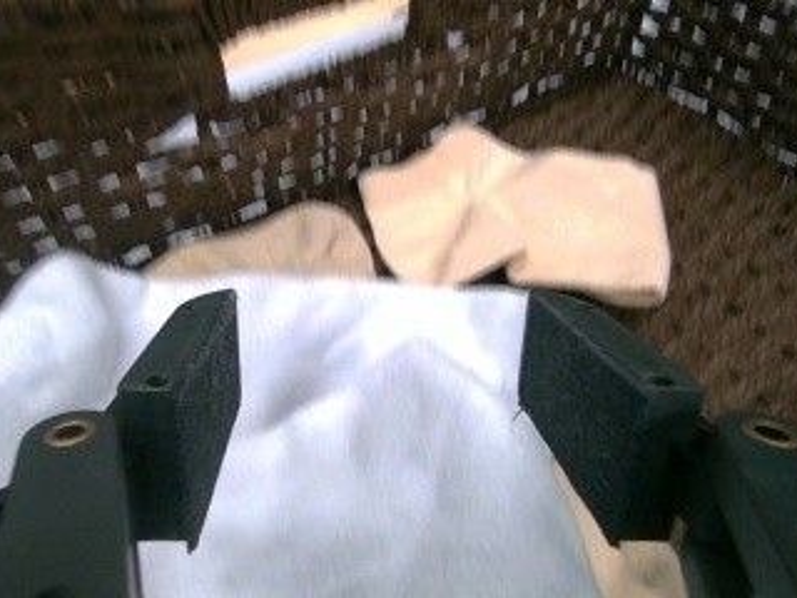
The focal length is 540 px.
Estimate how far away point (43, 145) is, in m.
0.16
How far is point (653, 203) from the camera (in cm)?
21.6
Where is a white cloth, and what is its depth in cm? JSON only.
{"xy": [387, 497], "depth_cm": 13.6}
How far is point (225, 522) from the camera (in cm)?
14.2
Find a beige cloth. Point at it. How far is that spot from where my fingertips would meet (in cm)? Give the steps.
Where the fingertips would meet: at (370, 335), depth ~ 11.4 cm
Beige cloth: at (484, 205), depth ~ 22.1 cm
Forward = object depth - fingertip depth = 22.1 - 11.4 = 10.7 cm
Right of the fingertips ~ 5.6 cm
Down from the fingertips ~ -4.6 cm
Distance = sqrt(forward**2 + right**2 + down**2) = sqrt(10.7**2 + 5.6**2 + (-4.6)**2) = 12.9 cm
